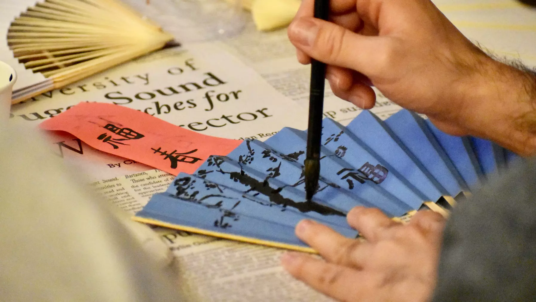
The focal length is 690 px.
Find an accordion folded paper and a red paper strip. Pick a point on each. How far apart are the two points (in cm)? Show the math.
Accordion folded paper: pixel (346, 179), depth: about 55.1 cm
Red paper strip: pixel (139, 136), depth: about 61.1 cm
Difference across the image: about 18.0 cm
Depth difference = 61.1 - 55.1 = 6.0 cm
Distance = sqrt(difference across the image^2 + depth difference^2) = sqrt(18.0^2 + 6.0^2) = 19.0 cm
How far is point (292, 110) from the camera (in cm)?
67.0
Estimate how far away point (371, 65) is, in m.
0.537
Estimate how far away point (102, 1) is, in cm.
83.6
